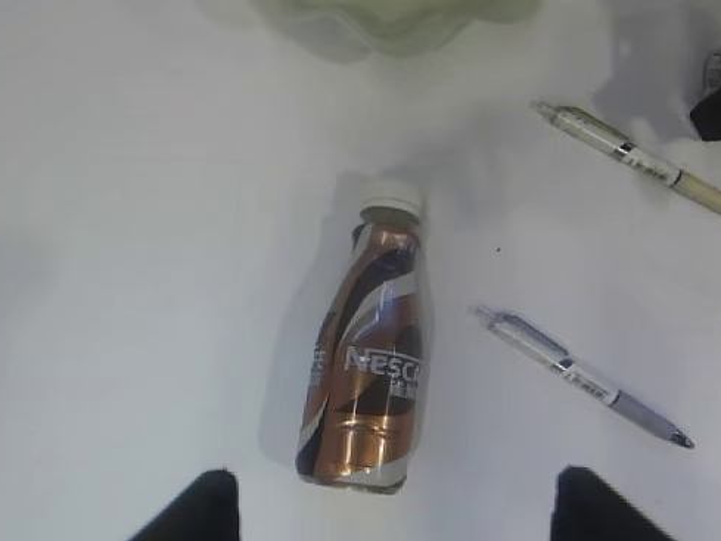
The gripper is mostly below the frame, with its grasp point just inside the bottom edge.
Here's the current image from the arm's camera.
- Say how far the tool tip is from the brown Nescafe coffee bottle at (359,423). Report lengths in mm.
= 229
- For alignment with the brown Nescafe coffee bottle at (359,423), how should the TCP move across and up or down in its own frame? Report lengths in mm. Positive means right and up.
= -16, -95
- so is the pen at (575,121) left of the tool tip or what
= no
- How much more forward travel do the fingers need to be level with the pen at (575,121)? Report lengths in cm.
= 35
